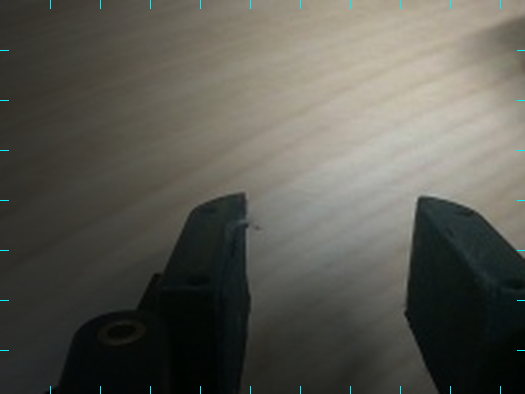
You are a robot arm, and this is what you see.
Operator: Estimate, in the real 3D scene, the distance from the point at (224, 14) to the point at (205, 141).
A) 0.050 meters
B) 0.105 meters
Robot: A)
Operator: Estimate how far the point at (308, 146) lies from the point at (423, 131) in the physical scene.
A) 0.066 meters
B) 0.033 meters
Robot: B)
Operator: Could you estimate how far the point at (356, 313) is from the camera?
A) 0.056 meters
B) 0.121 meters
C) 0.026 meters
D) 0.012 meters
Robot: B)
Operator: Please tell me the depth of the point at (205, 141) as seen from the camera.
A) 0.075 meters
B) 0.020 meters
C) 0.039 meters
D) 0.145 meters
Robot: D)
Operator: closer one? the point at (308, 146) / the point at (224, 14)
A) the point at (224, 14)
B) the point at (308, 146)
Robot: B)
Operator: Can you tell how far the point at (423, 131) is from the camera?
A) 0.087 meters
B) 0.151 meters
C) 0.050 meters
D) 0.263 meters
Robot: B)
